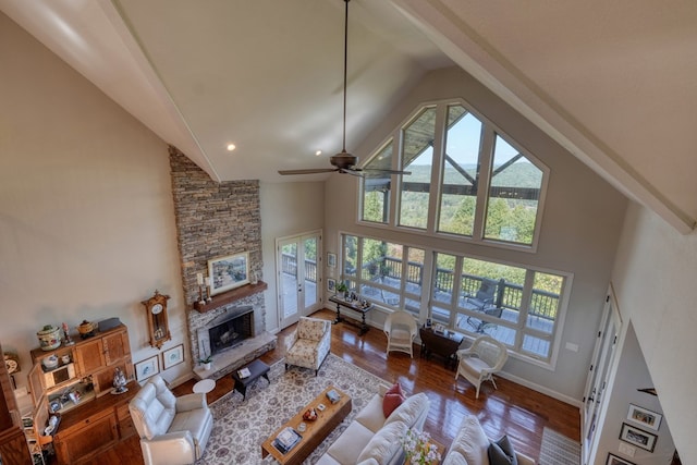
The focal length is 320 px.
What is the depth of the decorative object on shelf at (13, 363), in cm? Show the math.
Edges: (7, 352), (13, 374)
Actual size: about 28.1 cm
Size in the image = sqrt((13 - 7)^2 + (374 - 352)^2) = 23 px
Depth = focal length * actual size / size in the image = 320 * 28.1 / 23 = 391.0 cm
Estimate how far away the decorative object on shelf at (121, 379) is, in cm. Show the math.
Edges: (118, 367), (118, 394)
Actual size: about 39.4 cm
Size in the image = 394 - 367 = 27 px
Depth = focal length * actual size / size in the image = 320 * 39.4 / 27 = 467.0 cm
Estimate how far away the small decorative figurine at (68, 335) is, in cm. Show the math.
Edges: (63, 322), (71, 344)
Actual size: about 31.8 cm
Size in the image = sqrt((71 - 63)^2 + (344 - 322)^2) = 23 px
Depth = focal length * actual size / size in the image = 320 * 31.8 / 23 = 442.4 cm
